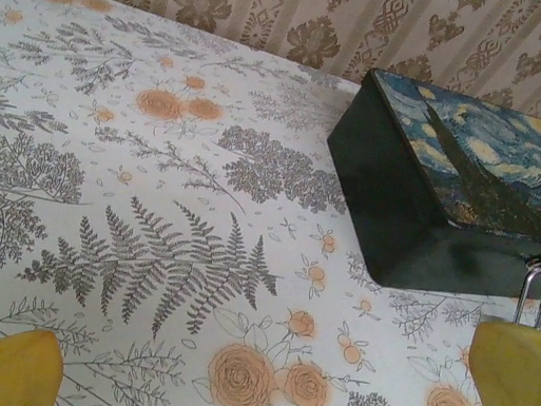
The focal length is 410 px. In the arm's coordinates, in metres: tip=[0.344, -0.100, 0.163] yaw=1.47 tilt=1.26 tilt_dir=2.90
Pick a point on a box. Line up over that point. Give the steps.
Box: pixel (465, 188)
Where the gripper would land: below the image
Gap right in the image ≈ 0.180 m
Gap up in the image ≈ 0.168 m
Image right, in the arm's axes = (cos(yaw), sin(yaw)) = (cos(1.47), sin(1.47)) = (0.101, 0.995)
Image up, in the arm's axes = (-sin(yaw), cos(yaw)) = (-0.995, 0.101)
Move = gap right × image right + gap up × image up = 0.180 × (0.101, 0.995) + 0.168 × (-0.995, 0.101) = (-0.149, 0.196) m
Target = tip + move = (0.344, -0.100) + (-0.149, 0.196) = (0.195, 0.096) m
Distance to move = √((-0.149)² + 0.196²) = 0.246 m
Lined up already (within 0.02 m)? 0.246 ≥ 0.02, so no
